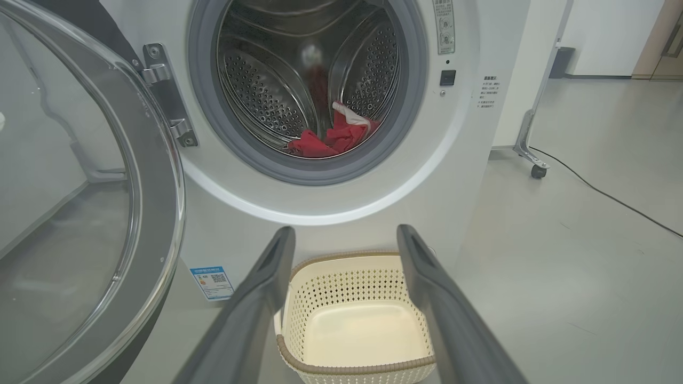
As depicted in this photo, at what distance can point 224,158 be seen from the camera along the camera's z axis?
40.0 cm

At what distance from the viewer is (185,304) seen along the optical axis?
1.636 ft

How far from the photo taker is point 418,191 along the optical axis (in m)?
0.449

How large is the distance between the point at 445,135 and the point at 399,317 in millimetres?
362

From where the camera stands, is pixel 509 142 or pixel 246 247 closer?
pixel 246 247

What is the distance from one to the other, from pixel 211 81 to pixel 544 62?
1.100m

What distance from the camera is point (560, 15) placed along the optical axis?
0.802 metres

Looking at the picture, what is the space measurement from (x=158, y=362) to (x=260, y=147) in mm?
390

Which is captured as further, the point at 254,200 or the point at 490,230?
the point at 490,230

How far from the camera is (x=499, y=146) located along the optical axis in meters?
1.087

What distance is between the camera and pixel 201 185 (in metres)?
0.411

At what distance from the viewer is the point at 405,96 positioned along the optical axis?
37.1 cm

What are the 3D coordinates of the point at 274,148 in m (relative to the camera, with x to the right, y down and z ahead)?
(-0.104, -0.086, 0.400)

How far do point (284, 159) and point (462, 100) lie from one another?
0.916 ft

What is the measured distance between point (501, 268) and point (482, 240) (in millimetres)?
102

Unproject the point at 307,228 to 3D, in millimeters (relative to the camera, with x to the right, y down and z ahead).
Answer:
(-65, 45, 486)

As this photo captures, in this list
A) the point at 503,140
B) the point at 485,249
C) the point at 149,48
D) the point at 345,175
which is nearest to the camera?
the point at 149,48

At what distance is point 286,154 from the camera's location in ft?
1.346

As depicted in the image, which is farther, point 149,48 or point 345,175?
point 345,175

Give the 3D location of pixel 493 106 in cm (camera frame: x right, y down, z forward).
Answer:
(21.6, -14.0, 36.5)

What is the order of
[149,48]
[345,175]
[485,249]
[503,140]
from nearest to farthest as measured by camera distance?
1. [149,48]
2. [345,175]
3. [485,249]
4. [503,140]

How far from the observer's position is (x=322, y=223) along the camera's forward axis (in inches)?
18.62

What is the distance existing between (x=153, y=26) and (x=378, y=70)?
0.300 m
